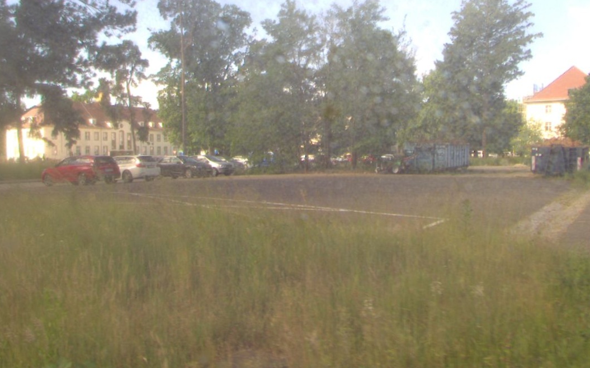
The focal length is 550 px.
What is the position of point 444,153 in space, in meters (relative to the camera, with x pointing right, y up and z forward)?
(8.66, 1.70, 31.88)

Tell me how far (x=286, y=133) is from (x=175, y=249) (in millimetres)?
29490

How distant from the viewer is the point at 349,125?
107 feet

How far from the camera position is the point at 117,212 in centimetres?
618

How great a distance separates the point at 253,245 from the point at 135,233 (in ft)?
4.63

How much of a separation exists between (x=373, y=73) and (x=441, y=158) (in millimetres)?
6278

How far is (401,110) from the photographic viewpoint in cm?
3235

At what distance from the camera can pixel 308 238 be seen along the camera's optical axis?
5461mm

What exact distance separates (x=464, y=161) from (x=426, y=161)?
531 cm

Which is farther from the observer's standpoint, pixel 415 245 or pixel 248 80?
pixel 248 80

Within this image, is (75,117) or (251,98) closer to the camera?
(251,98)

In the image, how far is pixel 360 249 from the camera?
18.3 ft

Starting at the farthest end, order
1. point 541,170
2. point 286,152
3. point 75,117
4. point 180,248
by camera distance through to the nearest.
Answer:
point 75,117, point 286,152, point 541,170, point 180,248

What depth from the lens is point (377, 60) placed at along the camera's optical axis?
110ft

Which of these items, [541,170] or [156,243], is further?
[541,170]

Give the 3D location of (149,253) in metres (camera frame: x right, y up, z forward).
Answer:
(-1.62, -0.74, 6.09)

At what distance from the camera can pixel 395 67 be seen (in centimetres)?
3460

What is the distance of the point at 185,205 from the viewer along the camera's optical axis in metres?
5.81

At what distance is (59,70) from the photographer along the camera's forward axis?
68.6 feet

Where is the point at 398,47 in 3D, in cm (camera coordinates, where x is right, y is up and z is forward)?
(600, 767, 3175)

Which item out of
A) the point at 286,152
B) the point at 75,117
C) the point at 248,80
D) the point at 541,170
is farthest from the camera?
the point at 75,117

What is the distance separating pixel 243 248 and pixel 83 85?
1836 cm

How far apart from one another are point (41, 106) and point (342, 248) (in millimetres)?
45075
